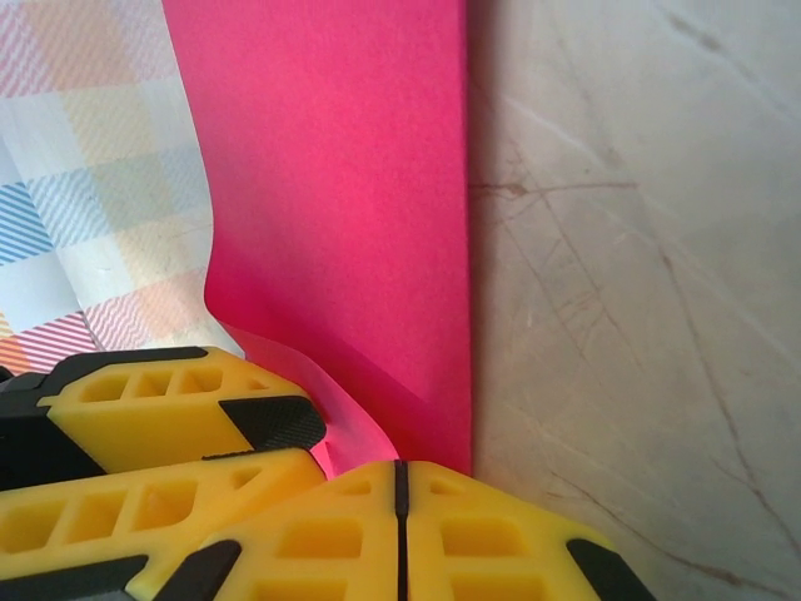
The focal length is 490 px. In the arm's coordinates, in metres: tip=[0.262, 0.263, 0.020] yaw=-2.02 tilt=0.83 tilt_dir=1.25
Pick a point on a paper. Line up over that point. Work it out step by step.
Paper: pixel (327, 105)
Going straight down, the gripper lands at: (434, 462)
Gap right in the picture ≈ -0.026 m
Gap up in the picture ≈ 0.064 m
Picture right, in the arm's axes = (cos(yaw), sin(yaw)) = (cos(-2.02), sin(-2.02)) = (-0.434, -0.901)
Picture up, in the arm's axes = (-sin(yaw), cos(yaw)) = (0.901, -0.434)
Move = gap right * picture right + gap up * picture up = -0.026 * (-0.434, -0.901) + 0.064 * (0.901, -0.434) = (0.069, -0.004) m
Target = tip + move = (0.262, 0.263) + (0.069, -0.004) = (0.331, 0.259) m
Distance to move = sqrt(0.069^2 + (-0.004)^2) = 0.069 m
Lined up before the move (within 0.02 m)? 0.069 >= 0.02, so no
